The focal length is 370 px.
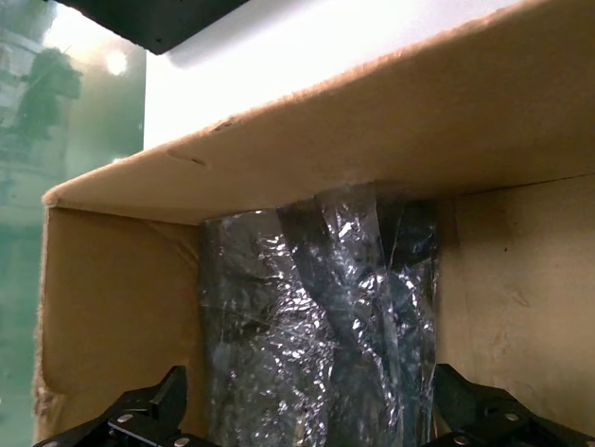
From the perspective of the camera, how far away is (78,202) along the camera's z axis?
7.92 inches

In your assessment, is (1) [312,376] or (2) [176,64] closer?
(1) [312,376]

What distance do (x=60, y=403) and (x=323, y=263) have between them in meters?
0.161

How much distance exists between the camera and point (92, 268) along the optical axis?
0.216 m

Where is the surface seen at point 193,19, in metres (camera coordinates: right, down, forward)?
(-0.109, -0.214, 0.386)

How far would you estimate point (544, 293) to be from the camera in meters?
0.201

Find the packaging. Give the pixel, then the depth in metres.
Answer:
[323,329], 0.219 metres

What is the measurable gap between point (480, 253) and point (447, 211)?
32 millimetres

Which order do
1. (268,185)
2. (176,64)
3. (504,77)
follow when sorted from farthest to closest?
1. (176,64)
2. (268,185)
3. (504,77)

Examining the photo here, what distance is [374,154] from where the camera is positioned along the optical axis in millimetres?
153

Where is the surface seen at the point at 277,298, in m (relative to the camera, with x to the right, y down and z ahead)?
(-0.013, 0.048, 0.237)

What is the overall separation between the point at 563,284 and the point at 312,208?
14.1cm

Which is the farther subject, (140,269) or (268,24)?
(268,24)

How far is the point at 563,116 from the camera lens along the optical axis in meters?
0.125

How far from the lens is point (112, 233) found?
227 mm

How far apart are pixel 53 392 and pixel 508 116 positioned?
0.805ft

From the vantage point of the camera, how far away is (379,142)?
0.140 metres

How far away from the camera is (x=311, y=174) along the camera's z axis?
175 mm
